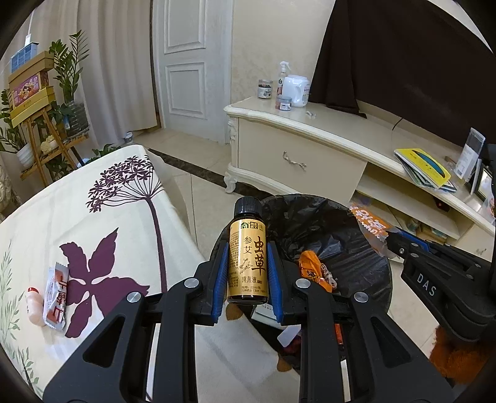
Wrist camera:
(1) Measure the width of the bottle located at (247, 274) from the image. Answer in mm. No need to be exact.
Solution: Just about 22 millimeters.
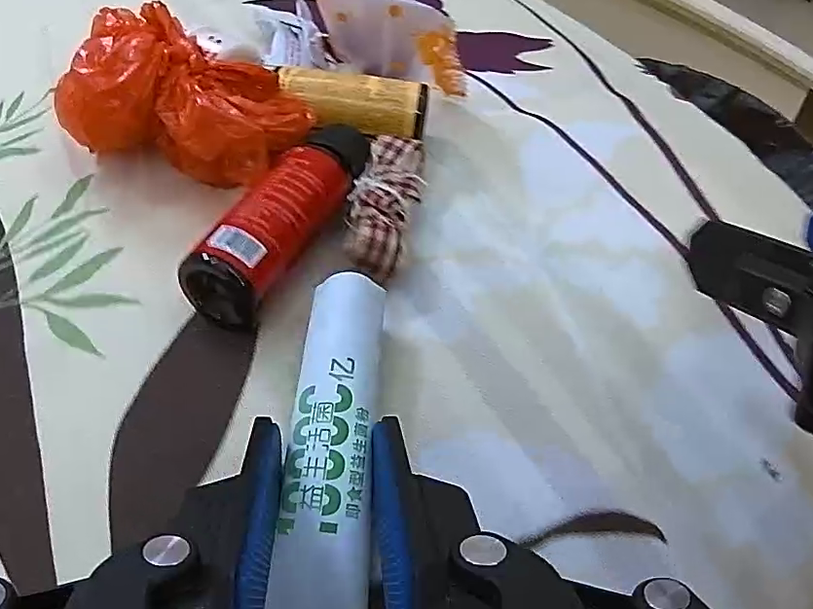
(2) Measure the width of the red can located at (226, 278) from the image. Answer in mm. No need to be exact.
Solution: Just about 20 millimeters.
